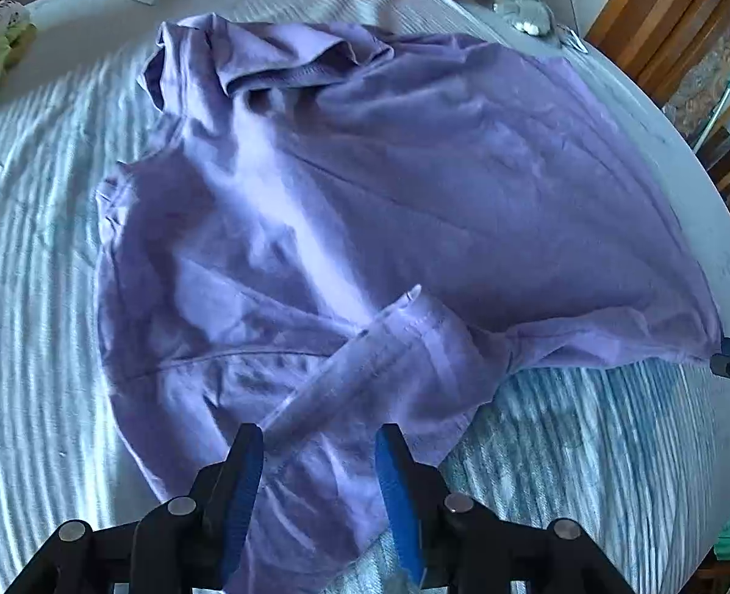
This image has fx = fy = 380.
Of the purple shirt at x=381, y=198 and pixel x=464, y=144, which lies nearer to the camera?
purple shirt at x=381, y=198
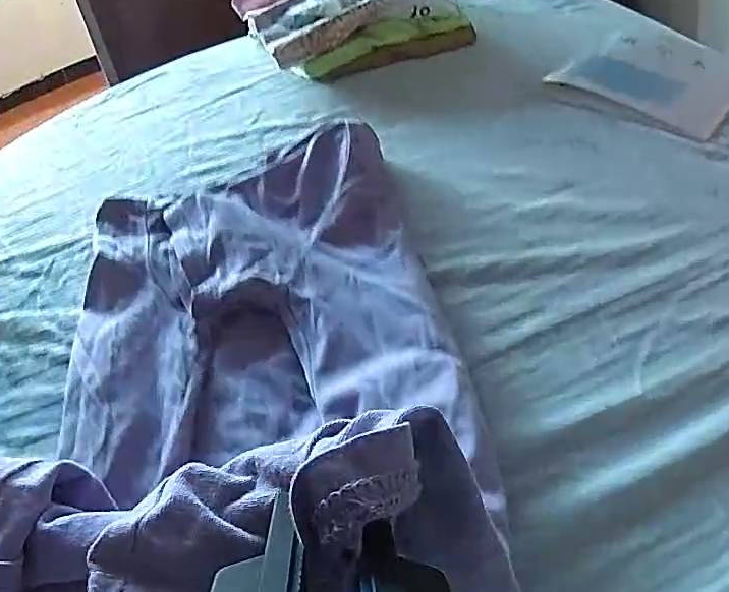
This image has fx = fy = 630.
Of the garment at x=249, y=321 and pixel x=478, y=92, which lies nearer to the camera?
garment at x=249, y=321
